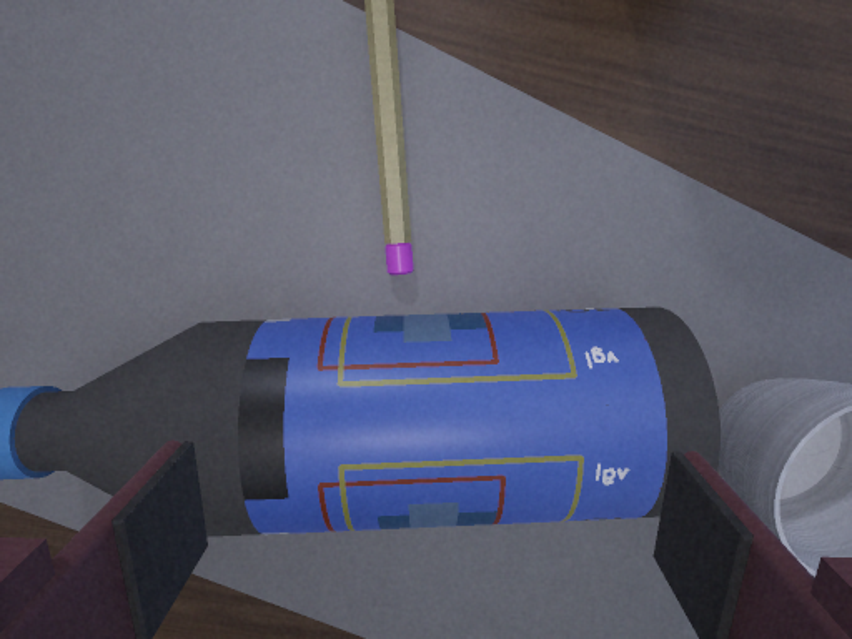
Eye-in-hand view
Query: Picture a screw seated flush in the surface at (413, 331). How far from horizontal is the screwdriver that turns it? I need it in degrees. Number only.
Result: 21
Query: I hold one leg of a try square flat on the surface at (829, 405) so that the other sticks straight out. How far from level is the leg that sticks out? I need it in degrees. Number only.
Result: 1
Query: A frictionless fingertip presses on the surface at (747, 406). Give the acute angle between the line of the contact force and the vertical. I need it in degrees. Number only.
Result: 77
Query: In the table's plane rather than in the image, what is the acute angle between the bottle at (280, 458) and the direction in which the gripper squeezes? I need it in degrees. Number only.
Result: 2
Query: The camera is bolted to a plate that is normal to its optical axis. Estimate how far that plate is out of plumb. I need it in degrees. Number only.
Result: 80
